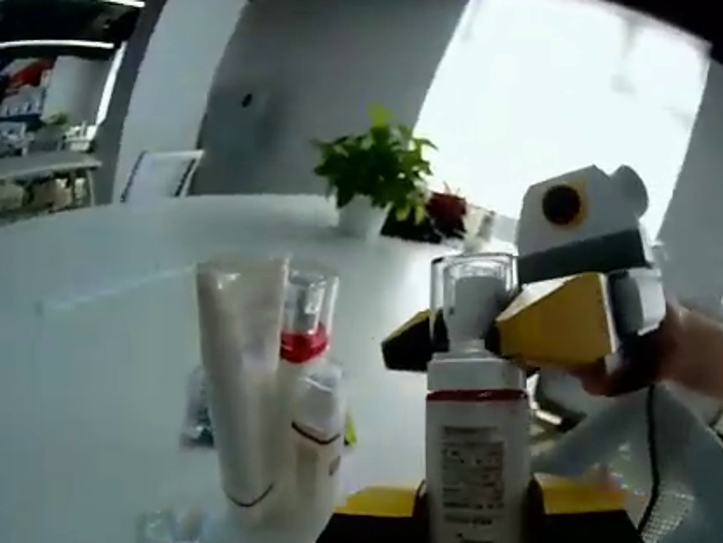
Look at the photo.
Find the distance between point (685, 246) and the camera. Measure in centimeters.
Around 161.6 cm
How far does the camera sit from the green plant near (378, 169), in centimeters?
Around 99.8 cm
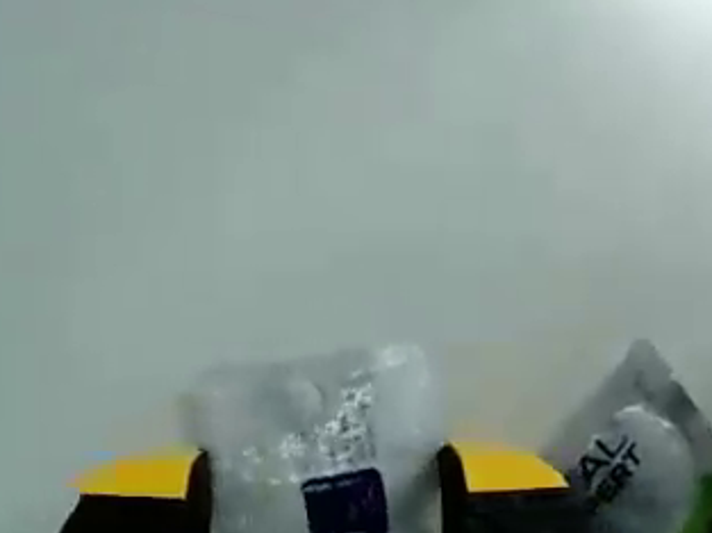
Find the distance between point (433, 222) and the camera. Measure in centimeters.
Around 14.2 cm
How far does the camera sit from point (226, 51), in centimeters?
Around 15.2 cm
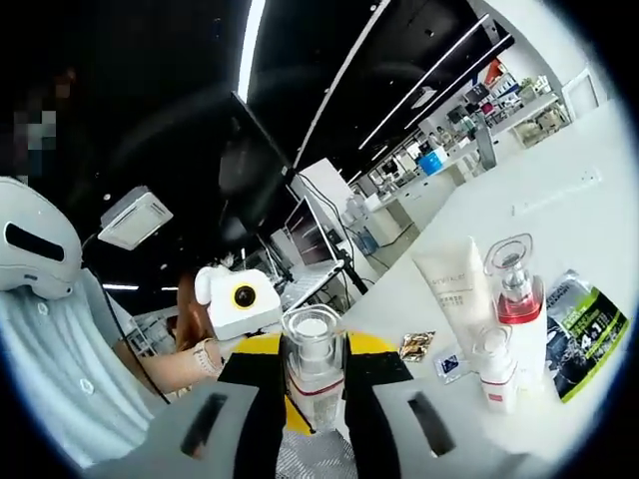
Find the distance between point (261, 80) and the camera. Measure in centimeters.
Around 185.4 cm
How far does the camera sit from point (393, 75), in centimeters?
Around 277.9 cm
